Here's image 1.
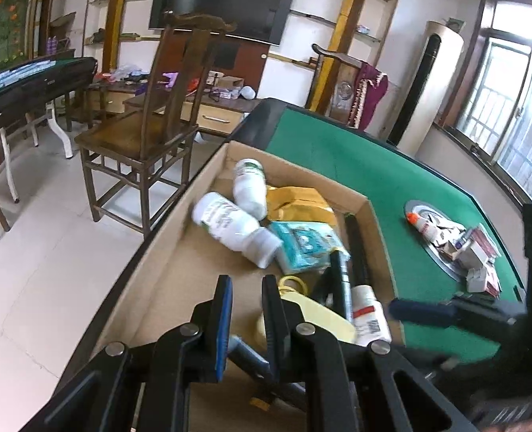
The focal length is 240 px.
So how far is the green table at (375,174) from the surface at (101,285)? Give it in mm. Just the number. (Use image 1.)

1079

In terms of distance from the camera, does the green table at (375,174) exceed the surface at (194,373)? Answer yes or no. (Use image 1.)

Yes

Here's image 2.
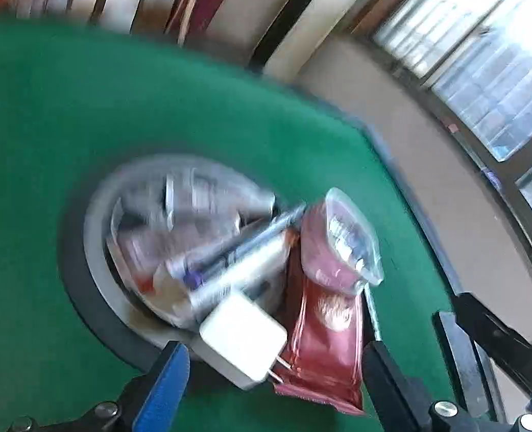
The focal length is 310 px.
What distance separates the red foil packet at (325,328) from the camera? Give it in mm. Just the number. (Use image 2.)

225

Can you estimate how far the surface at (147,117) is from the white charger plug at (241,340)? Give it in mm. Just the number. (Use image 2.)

262

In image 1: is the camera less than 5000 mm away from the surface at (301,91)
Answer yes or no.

Yes

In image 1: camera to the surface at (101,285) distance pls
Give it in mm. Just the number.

843

